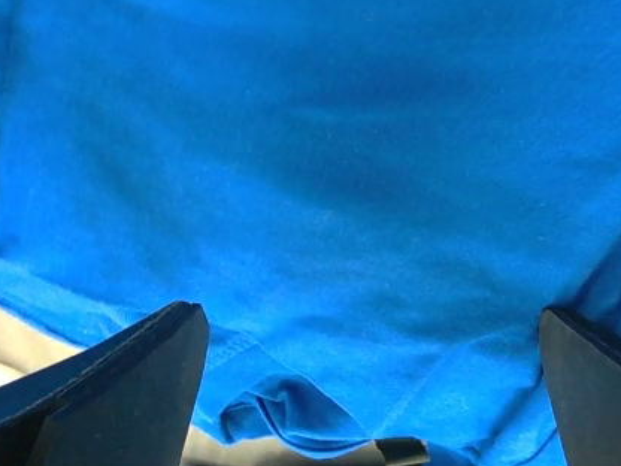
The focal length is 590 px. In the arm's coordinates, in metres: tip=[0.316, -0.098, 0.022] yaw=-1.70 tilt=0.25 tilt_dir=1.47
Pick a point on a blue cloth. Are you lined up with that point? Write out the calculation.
Blue cloth: pixel (376, 117)
Where the gripper would land: (373, 311)
Offset right in the image ≈ 0.000 m
Offset up in the image ≈ 0.057 m
Image right, in the arm's axes = (cos(yaw), sin(yaw)) = (cos(-1.70), sin(-1.70)) = (-0.129, -0.992)
Image up, in the arm's axes = (-sin(yaw), cos(yaw)) = (0.992, -0.129)
Move = offset right * image right + offset up * image up = 0.000 * (-0.129, -0.992) + 0.057 * (0.992, -0.129) = (0.057, -0.007) m
Goal = tip + move = (0.316, -0.098) + (0.057, -0.007) = (0.373, -0.105) m
Length of the move = sqrt(0.057^2 + (-0.007)^2) = 0.057 m
Lined up (within 0.02 m)? 0.057 >= 0.02, so no
